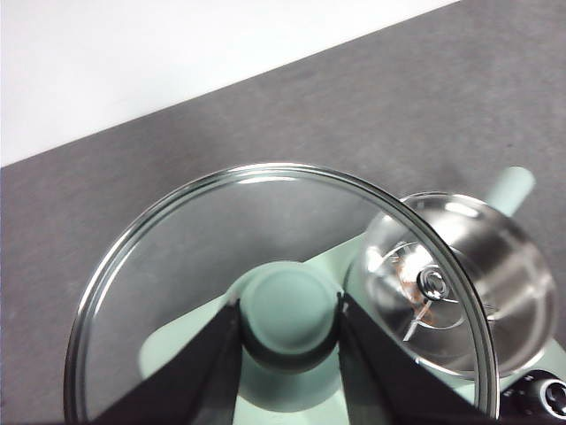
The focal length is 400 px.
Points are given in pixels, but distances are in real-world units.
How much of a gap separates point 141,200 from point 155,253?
0.266ft

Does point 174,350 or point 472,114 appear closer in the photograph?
point 174,350

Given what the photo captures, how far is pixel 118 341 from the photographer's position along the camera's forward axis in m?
0.419

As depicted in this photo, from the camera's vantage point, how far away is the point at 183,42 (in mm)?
504

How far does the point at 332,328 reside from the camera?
107mm

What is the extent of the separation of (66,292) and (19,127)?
21.0 cm

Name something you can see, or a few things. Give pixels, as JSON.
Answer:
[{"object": "glass lid", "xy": [177, 265]}]

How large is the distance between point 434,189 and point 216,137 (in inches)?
11.92

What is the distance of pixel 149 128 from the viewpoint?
0.556 metres

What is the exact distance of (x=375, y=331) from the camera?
96 mm

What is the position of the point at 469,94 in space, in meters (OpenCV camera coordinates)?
(0.274, -0.182, 0.618)

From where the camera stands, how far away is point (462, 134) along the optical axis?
1.902 feet

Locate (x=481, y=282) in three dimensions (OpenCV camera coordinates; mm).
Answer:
(173, 62, 363)

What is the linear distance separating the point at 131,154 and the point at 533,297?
0.479 meters

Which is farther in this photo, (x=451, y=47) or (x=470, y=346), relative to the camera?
(x=451, y=47)

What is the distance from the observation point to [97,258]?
0.463 metres

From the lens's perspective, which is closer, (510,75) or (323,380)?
(323,380)

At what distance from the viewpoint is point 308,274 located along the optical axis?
115 mm
